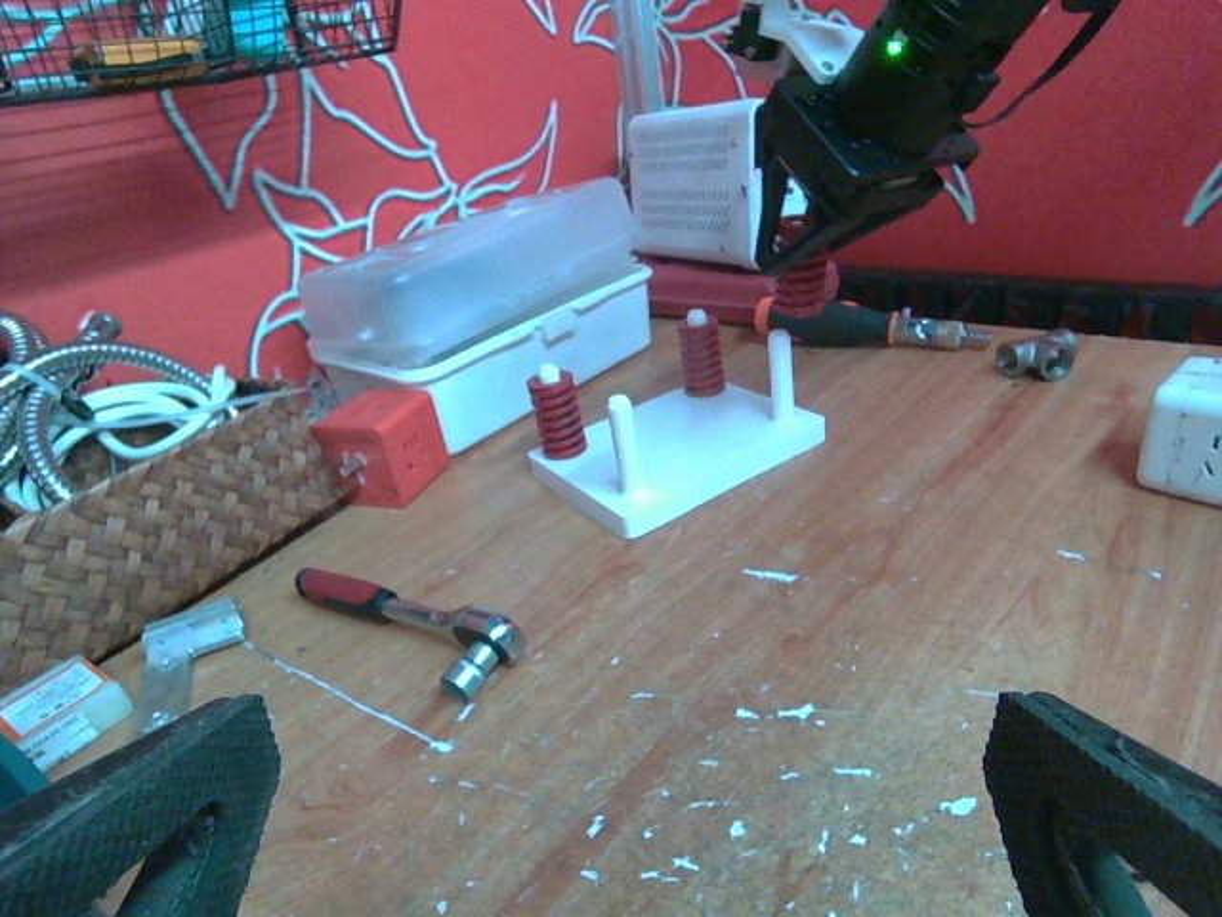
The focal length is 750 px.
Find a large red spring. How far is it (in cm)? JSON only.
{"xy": [554, 392], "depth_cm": 46.0}
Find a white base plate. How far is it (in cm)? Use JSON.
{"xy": [707, 447], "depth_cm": 46.8}
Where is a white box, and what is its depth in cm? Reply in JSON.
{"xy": [592, 333], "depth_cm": 61.8}
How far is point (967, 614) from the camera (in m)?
0.325
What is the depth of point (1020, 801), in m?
0.087
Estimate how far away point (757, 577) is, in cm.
37.0
